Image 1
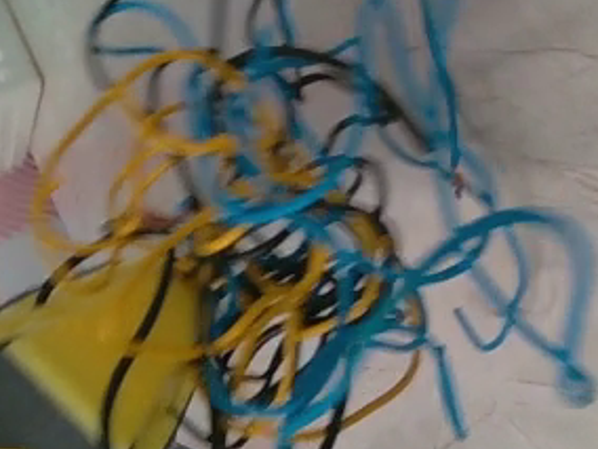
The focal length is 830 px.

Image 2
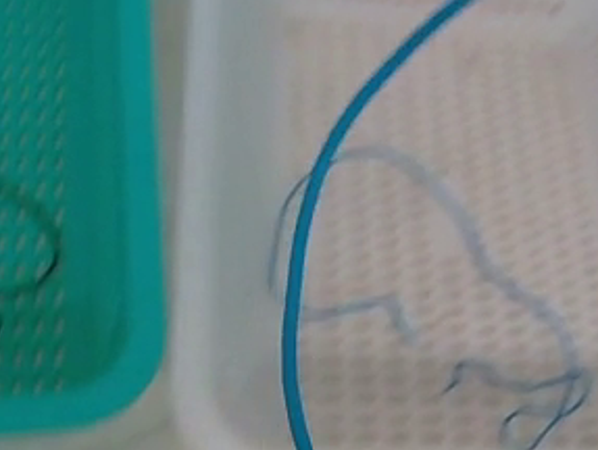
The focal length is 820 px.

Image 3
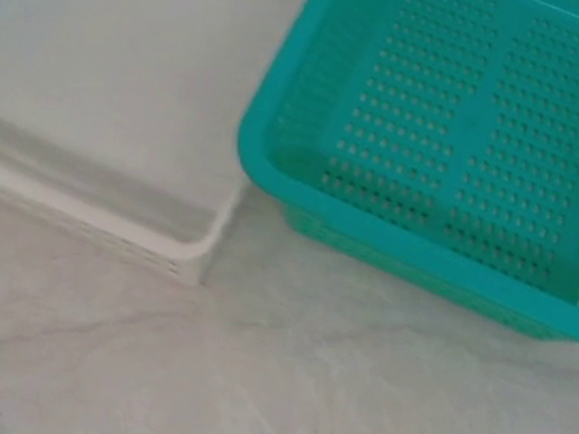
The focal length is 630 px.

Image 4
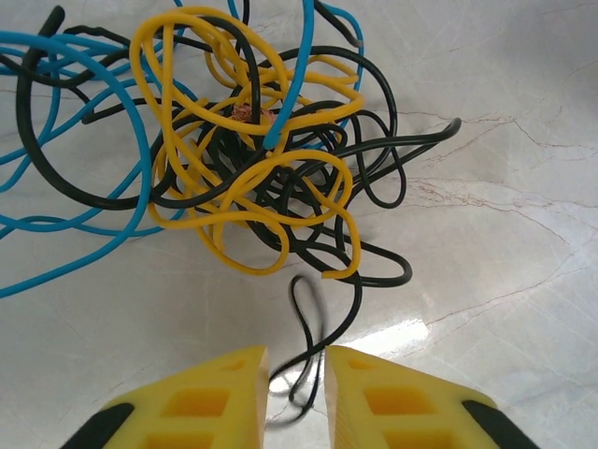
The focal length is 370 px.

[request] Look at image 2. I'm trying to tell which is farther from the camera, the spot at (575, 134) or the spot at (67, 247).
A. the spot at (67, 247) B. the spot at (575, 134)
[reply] B
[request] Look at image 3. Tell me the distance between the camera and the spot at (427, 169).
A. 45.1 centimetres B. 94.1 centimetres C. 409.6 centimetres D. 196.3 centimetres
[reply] A
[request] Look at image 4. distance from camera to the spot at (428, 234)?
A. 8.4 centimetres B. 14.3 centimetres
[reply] B
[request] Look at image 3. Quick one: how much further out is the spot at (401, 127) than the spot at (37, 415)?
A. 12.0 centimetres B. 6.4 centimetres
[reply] A
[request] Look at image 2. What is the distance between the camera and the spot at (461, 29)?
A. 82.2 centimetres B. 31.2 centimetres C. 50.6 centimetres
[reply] C
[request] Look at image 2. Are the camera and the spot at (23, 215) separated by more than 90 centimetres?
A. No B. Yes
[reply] A
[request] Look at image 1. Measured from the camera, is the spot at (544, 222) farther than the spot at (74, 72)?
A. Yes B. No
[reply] B
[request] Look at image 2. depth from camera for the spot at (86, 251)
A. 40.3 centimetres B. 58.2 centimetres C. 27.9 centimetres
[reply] A
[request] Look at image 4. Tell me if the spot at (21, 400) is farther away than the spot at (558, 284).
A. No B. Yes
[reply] A
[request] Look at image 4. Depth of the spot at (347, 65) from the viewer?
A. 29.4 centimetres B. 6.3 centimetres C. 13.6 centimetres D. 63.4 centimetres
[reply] C
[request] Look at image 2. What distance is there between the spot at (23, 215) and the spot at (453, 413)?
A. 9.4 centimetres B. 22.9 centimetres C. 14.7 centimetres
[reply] B
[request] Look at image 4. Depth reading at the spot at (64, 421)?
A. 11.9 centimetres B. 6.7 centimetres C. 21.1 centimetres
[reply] A
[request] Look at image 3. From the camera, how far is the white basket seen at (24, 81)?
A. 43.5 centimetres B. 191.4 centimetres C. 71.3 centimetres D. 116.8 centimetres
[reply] A
